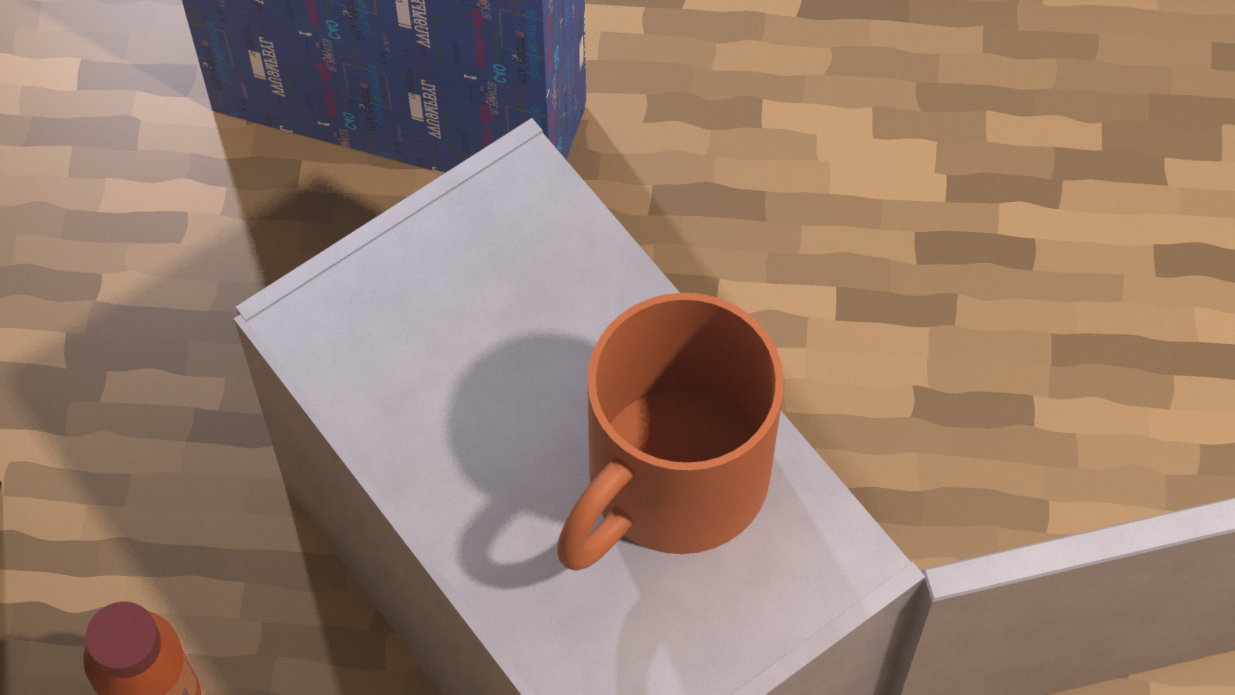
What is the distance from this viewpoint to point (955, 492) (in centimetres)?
117.5

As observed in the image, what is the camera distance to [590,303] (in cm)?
102.2

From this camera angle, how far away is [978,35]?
1.29 m

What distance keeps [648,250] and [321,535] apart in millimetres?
218

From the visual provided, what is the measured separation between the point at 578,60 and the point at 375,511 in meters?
0.31

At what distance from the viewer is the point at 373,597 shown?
3.740 ft

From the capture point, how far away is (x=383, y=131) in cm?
123.0

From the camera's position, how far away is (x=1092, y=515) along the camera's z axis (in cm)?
117.0

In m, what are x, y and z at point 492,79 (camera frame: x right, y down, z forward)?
(-0.058, -0.125, 1.153)

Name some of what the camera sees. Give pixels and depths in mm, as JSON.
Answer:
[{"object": "mug", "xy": [676, 410], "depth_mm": 996}]

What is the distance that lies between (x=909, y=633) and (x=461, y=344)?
221 mm

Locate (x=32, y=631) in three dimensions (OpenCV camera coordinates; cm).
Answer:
(-27.1, 13.1, 114.3)

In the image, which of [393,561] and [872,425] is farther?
[872,425]

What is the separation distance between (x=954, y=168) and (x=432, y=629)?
0.39 m

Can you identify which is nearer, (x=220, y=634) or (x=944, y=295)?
(x=220, y=634)

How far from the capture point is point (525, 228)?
3.402 ft

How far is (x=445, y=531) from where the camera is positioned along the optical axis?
97.7 centimetres
